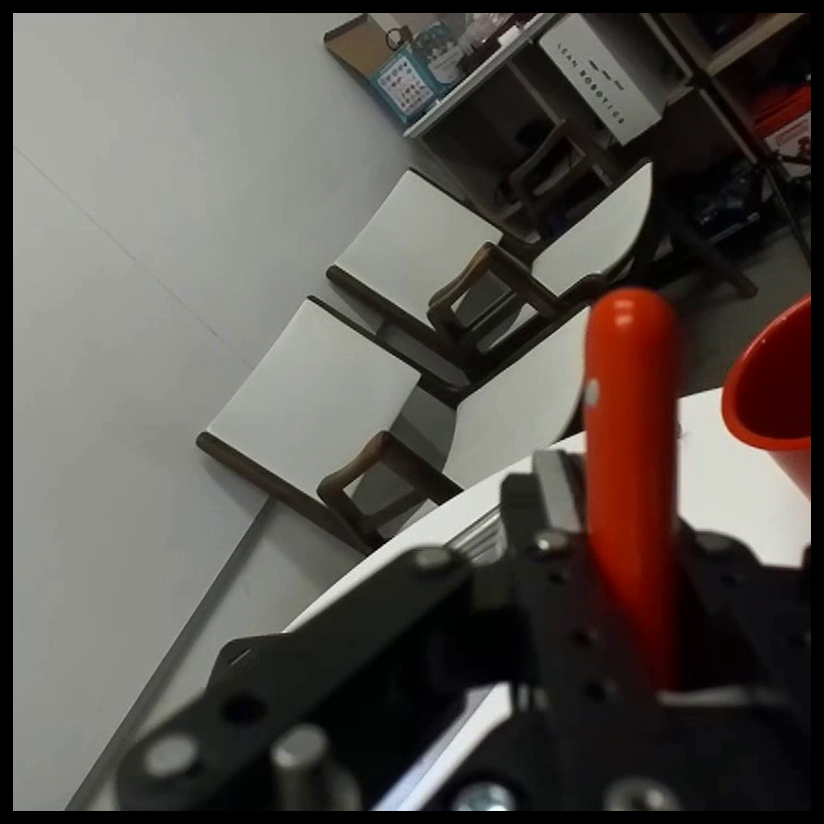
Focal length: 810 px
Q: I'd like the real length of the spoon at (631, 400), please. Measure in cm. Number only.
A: 4.8
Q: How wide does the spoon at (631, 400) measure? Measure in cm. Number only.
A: 1.3
